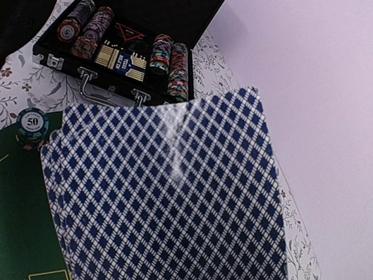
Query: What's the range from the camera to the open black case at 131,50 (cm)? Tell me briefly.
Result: The camera is separated from the open black case at 131,50 by 44.9 cm.
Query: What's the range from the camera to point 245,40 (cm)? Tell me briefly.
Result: The camera is separated from point 245,40 by 64.5 cm.
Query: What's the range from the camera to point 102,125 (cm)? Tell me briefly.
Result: The camera is separated from point 102,125 by 6.4 cm.
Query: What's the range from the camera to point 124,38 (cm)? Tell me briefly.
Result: The camera is separated from point 124,38 by 44.3 cm.
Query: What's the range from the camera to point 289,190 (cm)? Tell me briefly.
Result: The camera is separated from point 289,190 by 53.1 cm.
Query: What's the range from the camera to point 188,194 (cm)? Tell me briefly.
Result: The camera is separated from point 188,194 by 6.2 cm.
